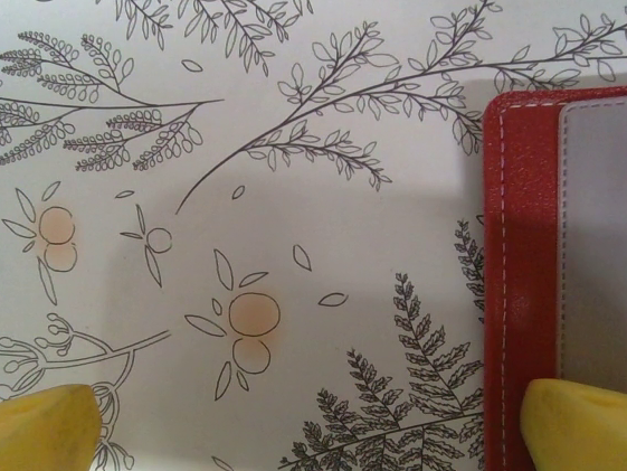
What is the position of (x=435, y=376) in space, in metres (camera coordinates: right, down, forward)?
(0.028, 0.032, 0.099)

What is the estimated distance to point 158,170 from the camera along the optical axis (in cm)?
10.9

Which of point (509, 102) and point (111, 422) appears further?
point (111, 422)

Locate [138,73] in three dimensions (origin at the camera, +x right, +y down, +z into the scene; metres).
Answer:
(-0.045, -0.041, 0.110)

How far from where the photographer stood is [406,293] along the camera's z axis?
0.329ft

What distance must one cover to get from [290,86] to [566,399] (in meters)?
0.088

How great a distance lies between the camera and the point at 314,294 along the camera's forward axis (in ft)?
0.339

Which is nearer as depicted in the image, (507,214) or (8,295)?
(507,214)

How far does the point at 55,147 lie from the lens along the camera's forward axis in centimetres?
11.3

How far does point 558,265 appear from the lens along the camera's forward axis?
90 mm

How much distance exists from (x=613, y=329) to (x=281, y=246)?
0.240ft

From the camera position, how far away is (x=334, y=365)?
0.336 ft

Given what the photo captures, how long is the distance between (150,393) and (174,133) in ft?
0.216

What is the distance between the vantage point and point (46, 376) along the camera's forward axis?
0.370ft

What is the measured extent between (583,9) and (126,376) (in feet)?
0.451

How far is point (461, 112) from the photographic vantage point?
99 mm

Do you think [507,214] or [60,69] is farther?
[60,69]

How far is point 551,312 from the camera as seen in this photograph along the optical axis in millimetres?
91

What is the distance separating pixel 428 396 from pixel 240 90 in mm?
85

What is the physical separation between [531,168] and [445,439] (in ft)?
0.205

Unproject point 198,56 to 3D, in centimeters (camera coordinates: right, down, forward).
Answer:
(-2.9, -4.4, 10.8)
